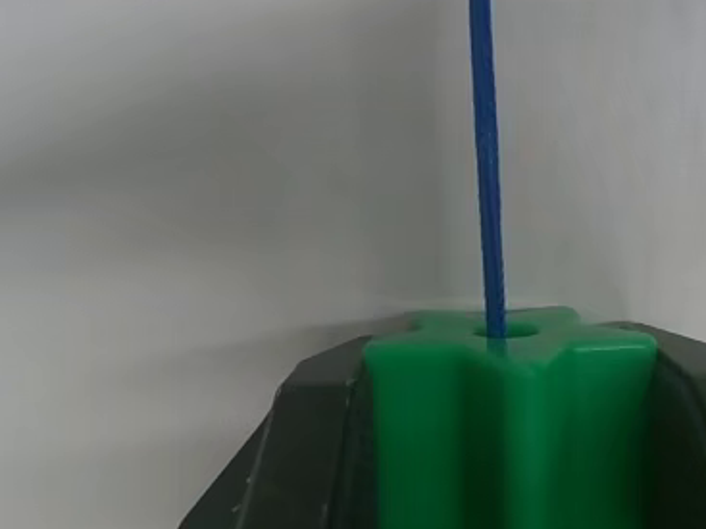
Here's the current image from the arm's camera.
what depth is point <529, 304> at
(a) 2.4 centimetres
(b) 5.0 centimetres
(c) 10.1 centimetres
(c)
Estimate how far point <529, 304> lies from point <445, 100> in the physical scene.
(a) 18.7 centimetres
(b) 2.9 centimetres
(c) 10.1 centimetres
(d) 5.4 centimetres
(b)
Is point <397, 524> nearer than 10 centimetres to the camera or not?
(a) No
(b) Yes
(b)
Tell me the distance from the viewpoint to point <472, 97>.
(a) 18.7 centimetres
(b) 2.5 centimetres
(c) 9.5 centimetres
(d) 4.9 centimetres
(c)
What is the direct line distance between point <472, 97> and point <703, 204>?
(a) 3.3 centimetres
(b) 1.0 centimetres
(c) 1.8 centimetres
(a)
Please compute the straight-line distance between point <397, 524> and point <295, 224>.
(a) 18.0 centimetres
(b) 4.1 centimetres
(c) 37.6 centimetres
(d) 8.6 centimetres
(b)
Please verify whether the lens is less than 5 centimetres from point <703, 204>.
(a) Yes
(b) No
(b)
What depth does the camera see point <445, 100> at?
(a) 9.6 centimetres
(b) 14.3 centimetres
(a)
